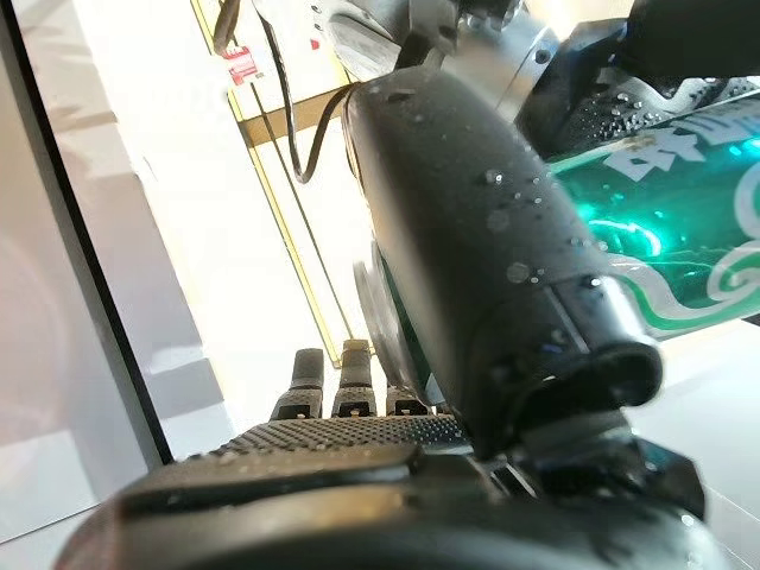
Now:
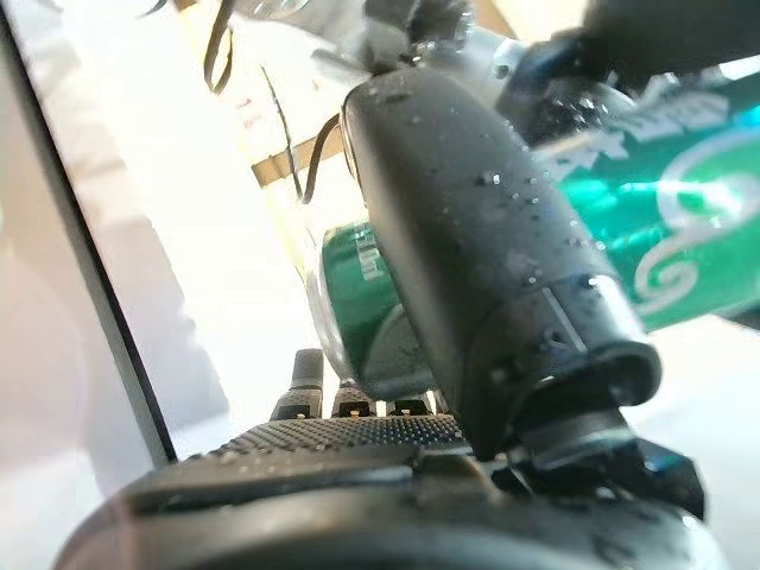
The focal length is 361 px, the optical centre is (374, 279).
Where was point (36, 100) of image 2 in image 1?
[17, 34]
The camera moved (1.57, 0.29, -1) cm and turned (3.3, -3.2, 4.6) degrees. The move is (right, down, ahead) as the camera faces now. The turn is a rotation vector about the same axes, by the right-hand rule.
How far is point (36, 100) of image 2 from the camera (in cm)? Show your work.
In image 1: (17, 34)
Lens distortion: too large to triangulate
Estimated depth ≈ 27.6 cm
